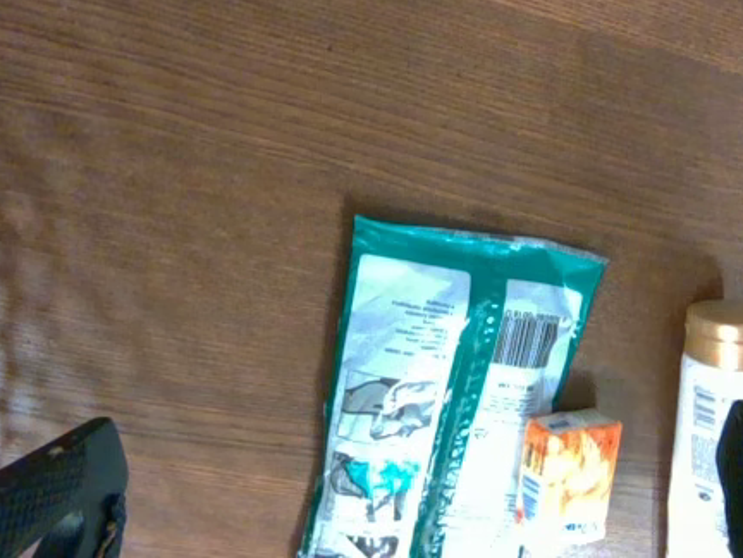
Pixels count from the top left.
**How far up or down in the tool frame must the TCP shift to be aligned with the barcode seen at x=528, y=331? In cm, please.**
down 10 cm

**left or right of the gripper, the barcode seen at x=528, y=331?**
right

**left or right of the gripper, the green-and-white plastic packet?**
right

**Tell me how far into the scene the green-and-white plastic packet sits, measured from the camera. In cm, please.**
30 cm

